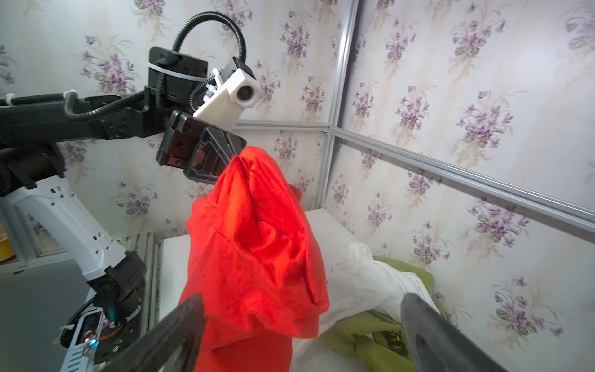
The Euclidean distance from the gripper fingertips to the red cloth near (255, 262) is 69 millimeters.
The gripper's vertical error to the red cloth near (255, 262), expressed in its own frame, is 30 millimeters down.
